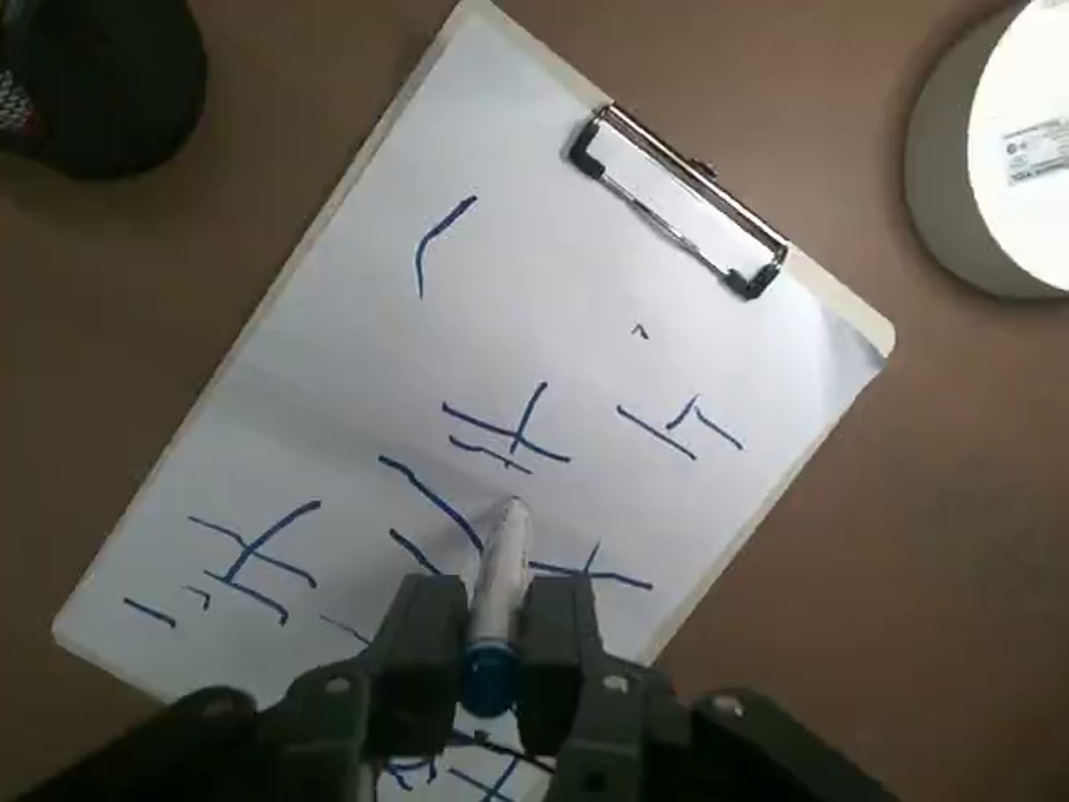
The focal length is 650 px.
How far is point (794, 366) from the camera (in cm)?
27.0
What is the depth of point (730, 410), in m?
0.271
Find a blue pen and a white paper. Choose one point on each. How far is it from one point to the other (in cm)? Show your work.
Blue pen: at (503, 587), depth ≈ 15.1 cm
White paper: at (386, 351), depth ≈ 25.7 cm
Gap across the image ≈ 8.3 cm
Depth gap = 25.7 − 15.1 = 10.6 cm
Straight-line distance = √(gap across the image² + depth gap²) = √(8.3² + 10.6²) = 13.5 cm
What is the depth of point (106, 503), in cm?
26.0
